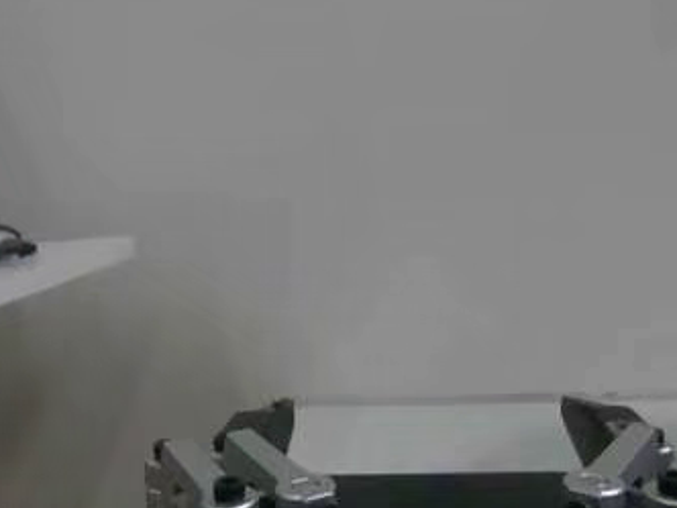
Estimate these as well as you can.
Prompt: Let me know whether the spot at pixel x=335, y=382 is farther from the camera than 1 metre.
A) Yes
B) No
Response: B)

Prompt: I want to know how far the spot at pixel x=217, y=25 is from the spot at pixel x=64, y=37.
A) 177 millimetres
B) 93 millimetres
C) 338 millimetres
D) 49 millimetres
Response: A)

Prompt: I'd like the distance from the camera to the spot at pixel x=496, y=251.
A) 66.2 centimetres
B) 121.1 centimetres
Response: A)

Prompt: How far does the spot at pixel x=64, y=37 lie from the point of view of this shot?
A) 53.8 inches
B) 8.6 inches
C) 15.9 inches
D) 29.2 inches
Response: D)

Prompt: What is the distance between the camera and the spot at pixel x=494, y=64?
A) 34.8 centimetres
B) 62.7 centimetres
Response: B)

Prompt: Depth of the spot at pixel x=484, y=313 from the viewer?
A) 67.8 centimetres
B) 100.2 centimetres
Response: A)

